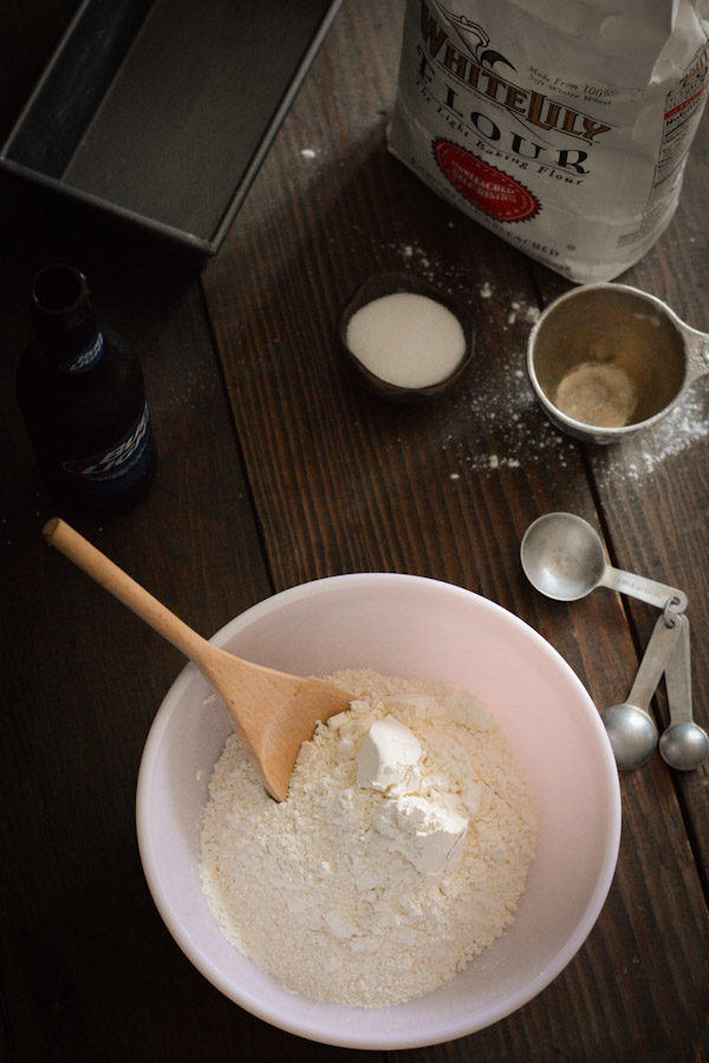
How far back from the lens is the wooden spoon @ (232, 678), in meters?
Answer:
~0.721 meters
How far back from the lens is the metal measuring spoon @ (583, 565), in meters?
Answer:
~0.835 meters
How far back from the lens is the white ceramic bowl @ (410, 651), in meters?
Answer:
~0.799 meters
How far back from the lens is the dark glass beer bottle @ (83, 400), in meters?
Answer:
~0.744 meters
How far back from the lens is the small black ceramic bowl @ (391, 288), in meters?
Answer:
~0.857 meters
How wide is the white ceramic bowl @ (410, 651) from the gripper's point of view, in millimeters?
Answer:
~230 millimeters
